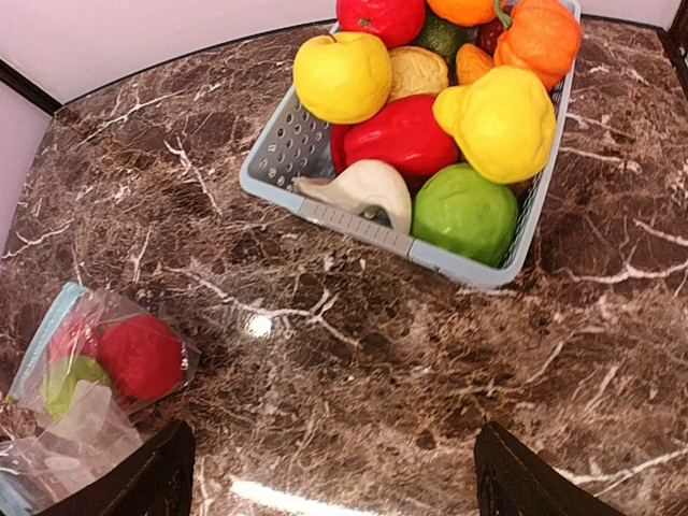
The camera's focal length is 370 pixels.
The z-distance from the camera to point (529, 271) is 266 millimetres.
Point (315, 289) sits 316 millimetres from the camera.
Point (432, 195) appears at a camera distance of 233 millimetres.
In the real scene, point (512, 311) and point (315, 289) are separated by 164 millimetres, point to point.
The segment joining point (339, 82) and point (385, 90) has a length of 40 millimetres.
